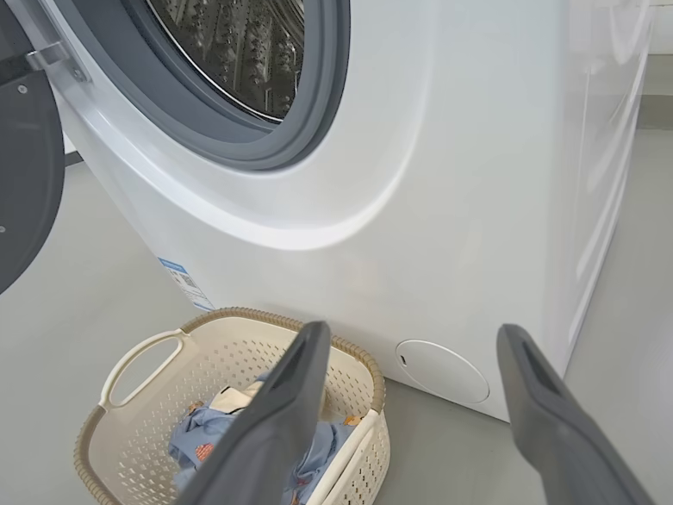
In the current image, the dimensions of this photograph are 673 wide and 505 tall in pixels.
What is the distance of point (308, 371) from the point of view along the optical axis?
8.5 cm

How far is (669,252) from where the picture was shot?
54.0 cm

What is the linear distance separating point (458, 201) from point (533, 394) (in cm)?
20.2

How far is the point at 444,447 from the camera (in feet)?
1.41

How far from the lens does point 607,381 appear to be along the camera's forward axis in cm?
42.8

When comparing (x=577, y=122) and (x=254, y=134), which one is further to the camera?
(x=254, y=134)

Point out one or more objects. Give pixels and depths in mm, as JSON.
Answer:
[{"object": "cream basket", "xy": [125, 465], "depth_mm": 446}, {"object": "washing machine", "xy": [383, 172], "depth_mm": 298}]

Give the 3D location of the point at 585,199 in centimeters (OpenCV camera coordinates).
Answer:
(18.3, -4.0, 29.3)

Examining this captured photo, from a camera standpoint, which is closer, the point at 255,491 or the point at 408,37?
the point at 255,491

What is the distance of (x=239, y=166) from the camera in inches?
16.31

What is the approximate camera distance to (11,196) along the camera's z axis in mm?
472

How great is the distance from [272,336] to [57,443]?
0.36 metres

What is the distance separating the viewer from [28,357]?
784 mm

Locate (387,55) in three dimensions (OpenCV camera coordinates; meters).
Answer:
(0.030, -0.115, 0.250)

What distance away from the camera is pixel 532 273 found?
0.26m

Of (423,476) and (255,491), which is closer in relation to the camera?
(255,491)

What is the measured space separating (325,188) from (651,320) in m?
0.43

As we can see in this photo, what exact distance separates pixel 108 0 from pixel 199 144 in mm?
145
